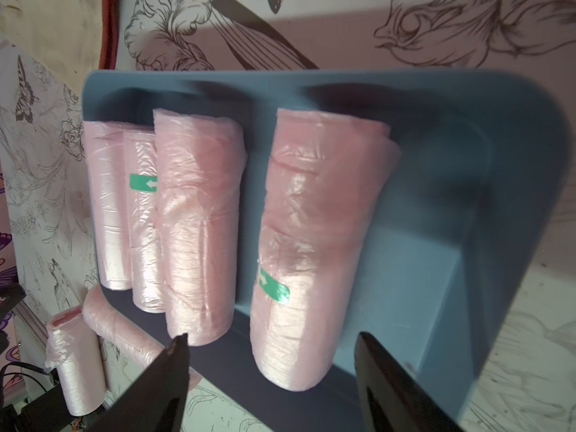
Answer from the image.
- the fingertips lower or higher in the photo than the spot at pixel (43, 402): higher
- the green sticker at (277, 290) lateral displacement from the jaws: right by 0.001 m
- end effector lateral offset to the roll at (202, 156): left by 0.039 m
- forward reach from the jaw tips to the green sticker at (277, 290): 0.026 m
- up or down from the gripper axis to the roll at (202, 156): up
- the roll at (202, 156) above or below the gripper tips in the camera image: above
